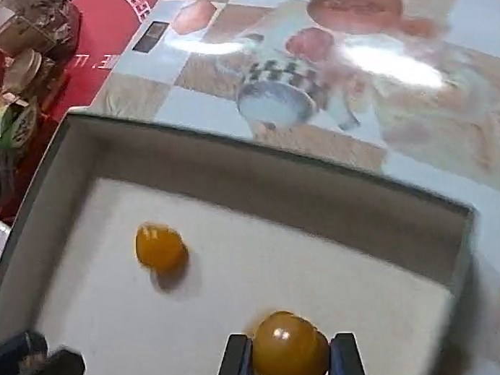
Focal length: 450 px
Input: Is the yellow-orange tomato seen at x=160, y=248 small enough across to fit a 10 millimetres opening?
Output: No.
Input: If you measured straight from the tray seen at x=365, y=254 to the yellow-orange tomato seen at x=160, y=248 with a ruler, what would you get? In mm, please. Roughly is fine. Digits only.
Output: 87
